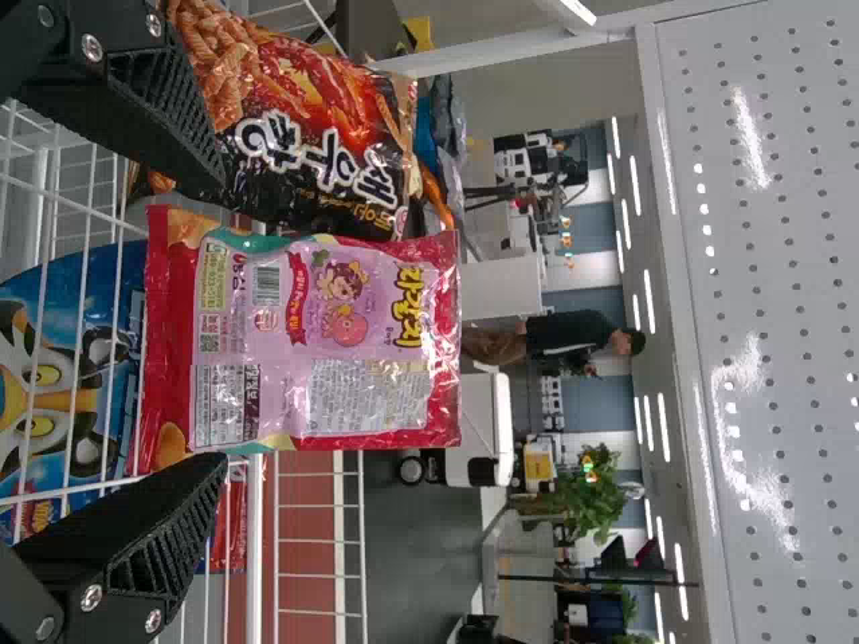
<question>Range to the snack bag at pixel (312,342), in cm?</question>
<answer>about 37 cm</answer>
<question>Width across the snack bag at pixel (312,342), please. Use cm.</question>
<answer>about 15 cm</answer>
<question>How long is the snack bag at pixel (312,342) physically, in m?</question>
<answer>about 0.23 m</answer>
